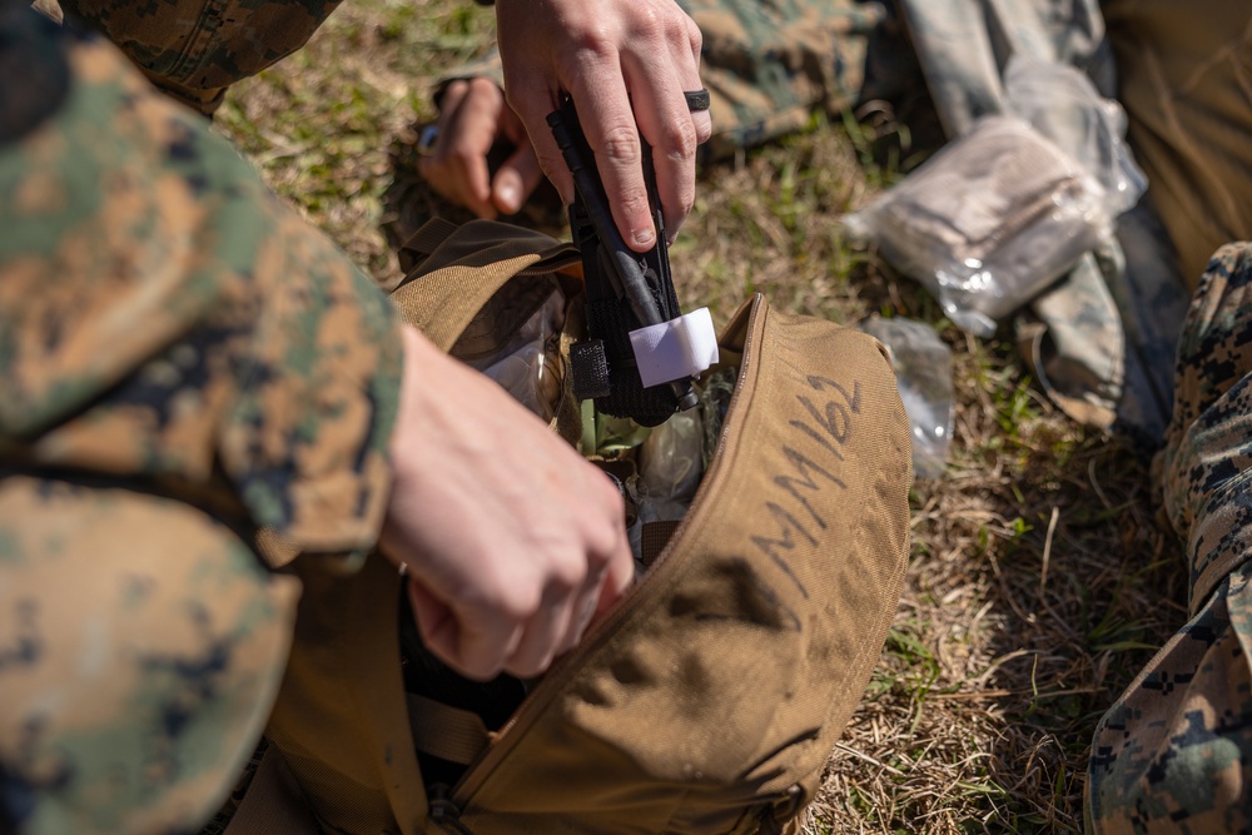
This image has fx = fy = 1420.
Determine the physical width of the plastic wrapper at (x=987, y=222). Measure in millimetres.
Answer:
123 millimetres
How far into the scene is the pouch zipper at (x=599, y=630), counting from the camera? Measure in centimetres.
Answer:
58.5 centimetres
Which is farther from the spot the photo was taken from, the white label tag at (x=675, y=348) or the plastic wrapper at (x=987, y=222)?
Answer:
The plastic wrapper
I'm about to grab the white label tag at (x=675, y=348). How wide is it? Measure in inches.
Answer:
1.1 inches
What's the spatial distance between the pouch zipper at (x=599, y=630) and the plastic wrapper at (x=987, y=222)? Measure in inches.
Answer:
19.9 inches
